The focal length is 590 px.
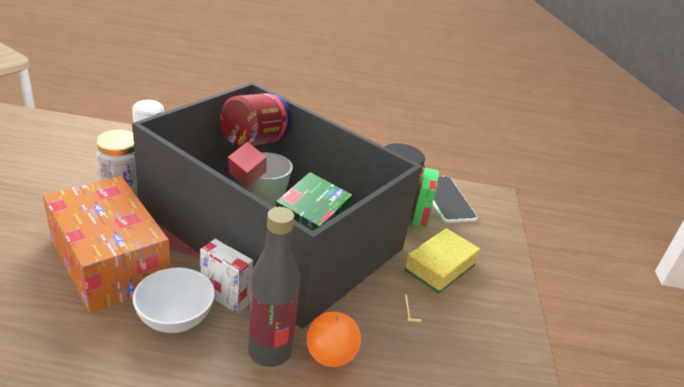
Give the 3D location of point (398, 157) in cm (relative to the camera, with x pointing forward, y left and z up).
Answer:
(93.8, -9.0, 5.7)

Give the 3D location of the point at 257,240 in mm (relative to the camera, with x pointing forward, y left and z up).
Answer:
(829, 118, -66)

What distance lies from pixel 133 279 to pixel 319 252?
27.4 centimetres

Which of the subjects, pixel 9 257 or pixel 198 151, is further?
pixel 198 151

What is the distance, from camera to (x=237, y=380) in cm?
76.0

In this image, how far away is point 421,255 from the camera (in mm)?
955

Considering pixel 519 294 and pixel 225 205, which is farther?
pixel 519 294

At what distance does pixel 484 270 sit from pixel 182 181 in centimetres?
51.6

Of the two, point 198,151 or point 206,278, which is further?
point 198,151

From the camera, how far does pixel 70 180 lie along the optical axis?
1067mm

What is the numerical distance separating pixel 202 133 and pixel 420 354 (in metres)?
0.53

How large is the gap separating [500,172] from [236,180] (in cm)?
164.5

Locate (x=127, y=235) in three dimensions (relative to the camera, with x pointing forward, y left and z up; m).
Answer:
(0.833, 0.303, -0.059)

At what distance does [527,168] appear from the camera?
257.3 cm

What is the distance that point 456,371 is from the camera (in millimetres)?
815

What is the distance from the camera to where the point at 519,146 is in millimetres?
2731

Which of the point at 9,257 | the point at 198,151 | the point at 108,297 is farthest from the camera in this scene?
the point at 198,151

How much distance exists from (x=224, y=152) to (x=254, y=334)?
0.45 metres

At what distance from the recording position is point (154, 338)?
799mm

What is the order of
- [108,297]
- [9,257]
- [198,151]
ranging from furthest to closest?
[198,151]
[9,257]
[108,297]

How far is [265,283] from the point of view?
2.310ft

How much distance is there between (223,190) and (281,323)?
0.21 meters

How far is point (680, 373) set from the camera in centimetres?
169.8
